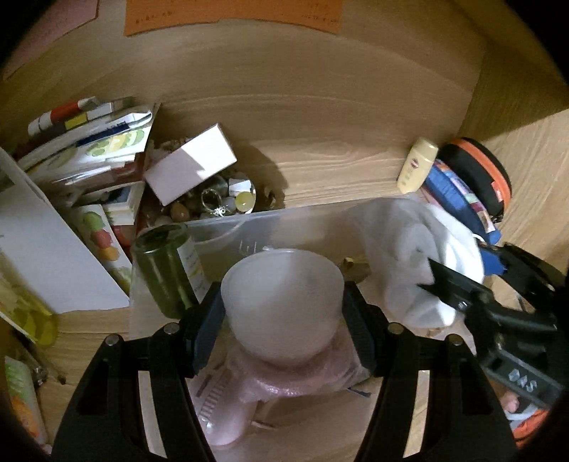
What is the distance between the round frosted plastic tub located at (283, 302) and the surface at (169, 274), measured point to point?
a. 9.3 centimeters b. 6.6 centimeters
b

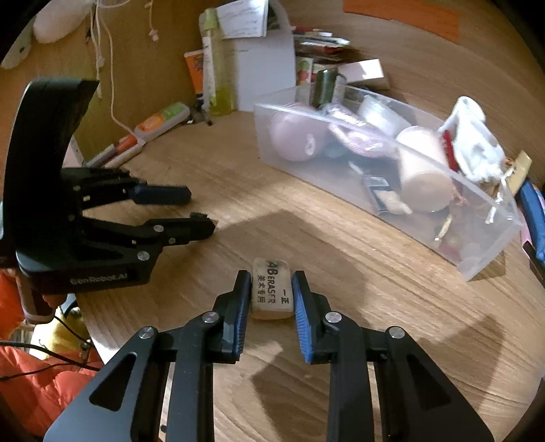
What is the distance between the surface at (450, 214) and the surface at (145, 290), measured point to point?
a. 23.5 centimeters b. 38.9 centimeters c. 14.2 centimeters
a

